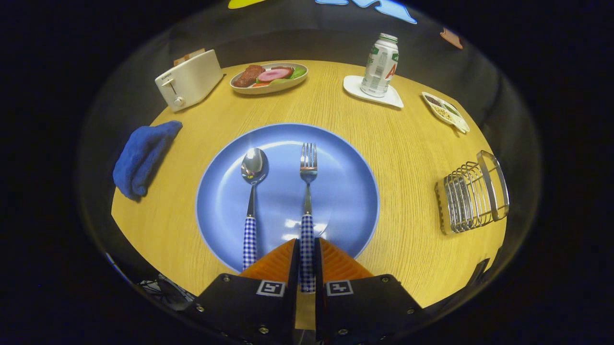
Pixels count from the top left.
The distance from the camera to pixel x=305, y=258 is 4.8 inches.
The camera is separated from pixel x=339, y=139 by 7.7 inches.
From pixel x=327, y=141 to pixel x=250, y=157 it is 4.1 inches.
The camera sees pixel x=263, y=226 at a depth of 6.3 inches.
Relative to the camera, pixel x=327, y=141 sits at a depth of 8.1 inches.
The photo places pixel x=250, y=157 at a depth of 7.3 inches.
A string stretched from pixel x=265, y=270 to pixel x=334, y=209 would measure 4.2 inches.
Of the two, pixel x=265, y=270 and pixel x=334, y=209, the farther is pixel x=334, y=209.
